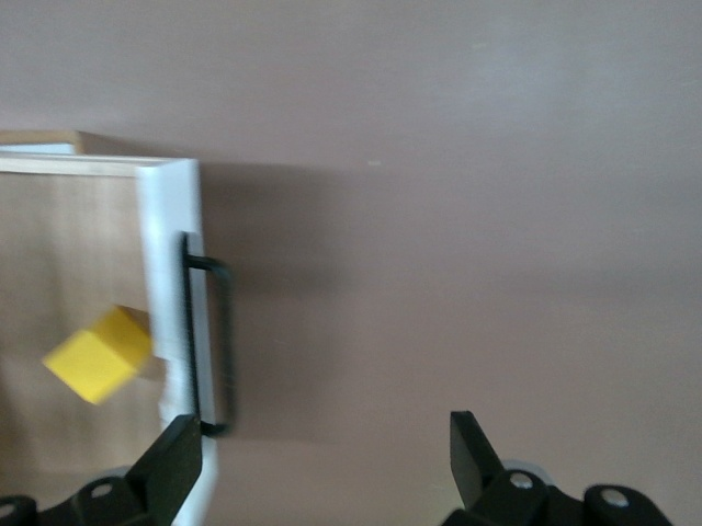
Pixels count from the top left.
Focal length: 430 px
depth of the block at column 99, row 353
0.340 m.
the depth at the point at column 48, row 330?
0.376 m.
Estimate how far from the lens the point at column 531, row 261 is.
0.482 m.
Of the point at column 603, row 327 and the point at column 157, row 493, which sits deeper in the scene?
The point at column 603, row 327.
